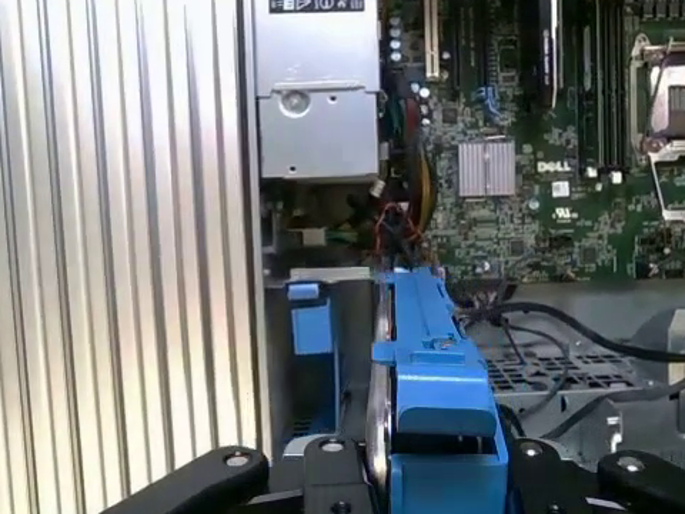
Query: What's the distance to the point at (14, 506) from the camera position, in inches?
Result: I'd say 20.0 inches.
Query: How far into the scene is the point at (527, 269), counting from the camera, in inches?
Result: Depth: 17.5 inches.
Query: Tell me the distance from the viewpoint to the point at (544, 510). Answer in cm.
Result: The depth is 8.4 centimeters.
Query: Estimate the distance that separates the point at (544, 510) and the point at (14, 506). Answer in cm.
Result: It's about 55.6 centimeters.
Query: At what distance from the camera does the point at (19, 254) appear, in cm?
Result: About 49.0 centimeters.
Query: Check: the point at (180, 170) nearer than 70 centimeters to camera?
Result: Yes.
